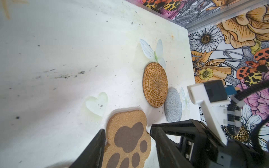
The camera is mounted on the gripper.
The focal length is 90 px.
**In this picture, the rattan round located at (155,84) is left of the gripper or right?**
right

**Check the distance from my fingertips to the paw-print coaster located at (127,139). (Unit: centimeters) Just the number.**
8.1

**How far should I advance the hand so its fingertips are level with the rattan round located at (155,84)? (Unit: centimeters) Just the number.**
14.4

